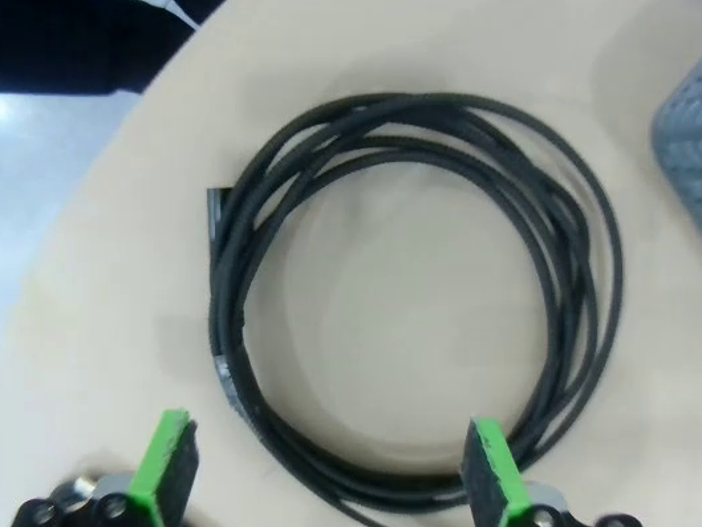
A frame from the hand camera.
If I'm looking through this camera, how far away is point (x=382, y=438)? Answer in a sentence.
From the lens, point (x=382, y=438) is about 19.9 cm away.
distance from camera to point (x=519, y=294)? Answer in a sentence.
Point (x=519, y=294) lies at roughly 18.1 cm from the camera.
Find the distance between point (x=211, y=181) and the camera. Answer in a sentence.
Along the camera's viewing axis, point (x=211, y=181) is 18.6 cm out.
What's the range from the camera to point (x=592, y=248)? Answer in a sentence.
As far as I can tell, point (x=592, y=248) is 17.4 cm from the camera.
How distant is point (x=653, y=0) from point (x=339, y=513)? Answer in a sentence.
Measured point to point, point (x=339, y=513) and point (x=653, y=0) are 27.1 cm apart.
